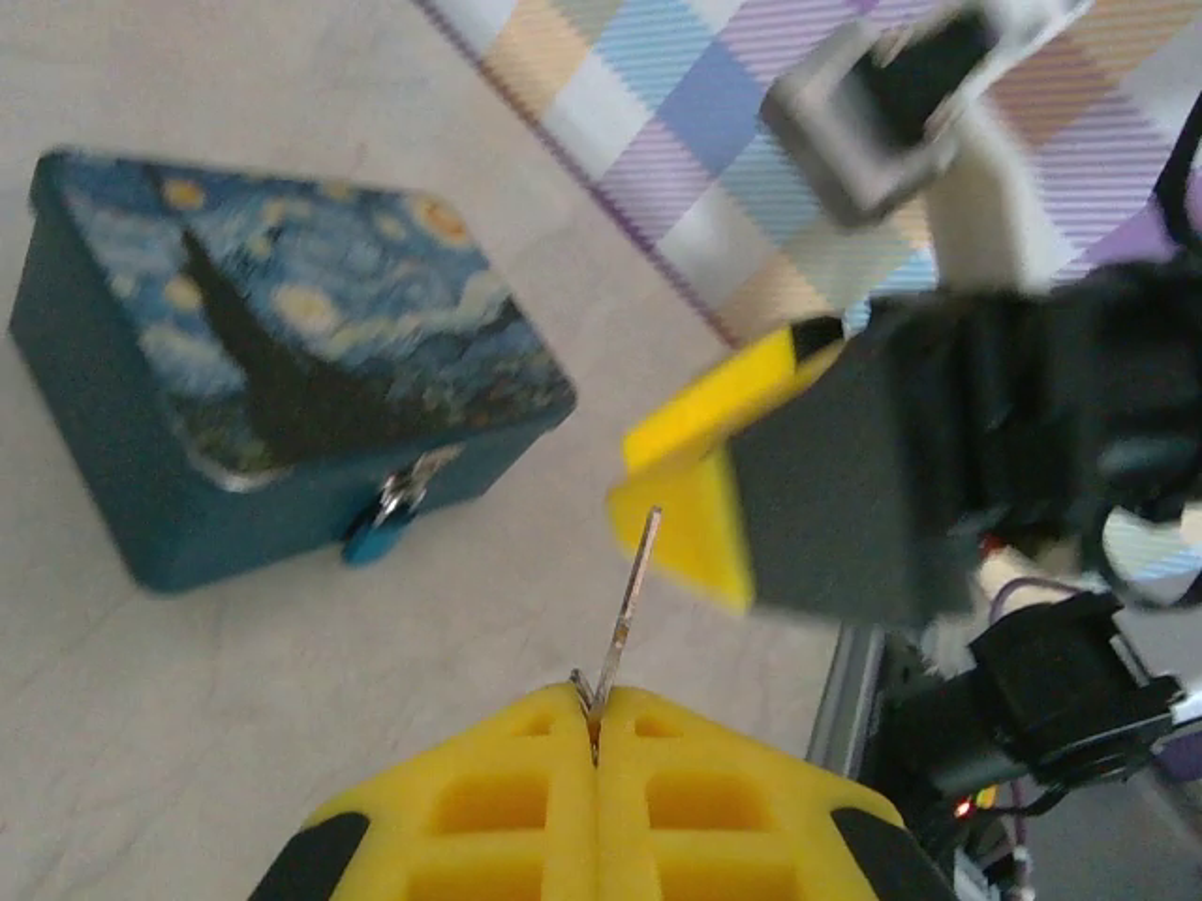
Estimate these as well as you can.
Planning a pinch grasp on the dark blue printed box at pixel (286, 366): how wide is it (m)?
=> Approx. 0.182 metres
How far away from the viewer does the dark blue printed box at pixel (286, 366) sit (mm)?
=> Approx. 233 millimetres
